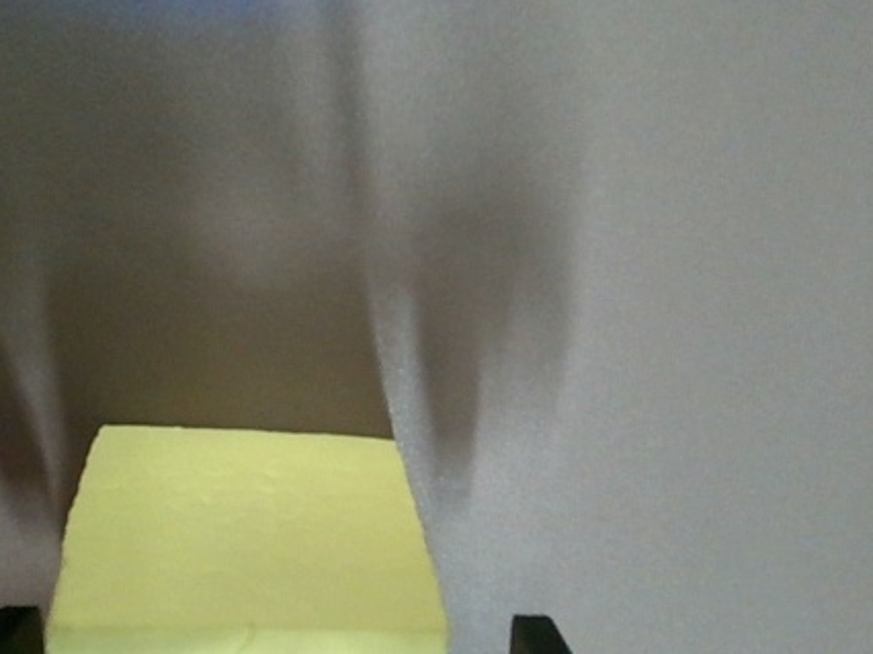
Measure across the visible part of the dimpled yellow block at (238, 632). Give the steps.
True size ≈ 5.7 cm
Edge pixels: (48, 632), (445, 632)
Size in the image = 445 - 48 = 397 px
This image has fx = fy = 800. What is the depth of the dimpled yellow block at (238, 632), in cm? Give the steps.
Depth = focal length × true size / size in the image = 800 × 5.7 / 397 = 11.5 cm
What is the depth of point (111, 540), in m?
0.130
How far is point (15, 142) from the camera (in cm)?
14.1
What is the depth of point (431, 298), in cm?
15.8
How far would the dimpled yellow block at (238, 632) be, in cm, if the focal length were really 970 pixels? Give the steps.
Depth = focal length × true size / size in the image = 970 × 5.7 / 397 = 13.9 cm
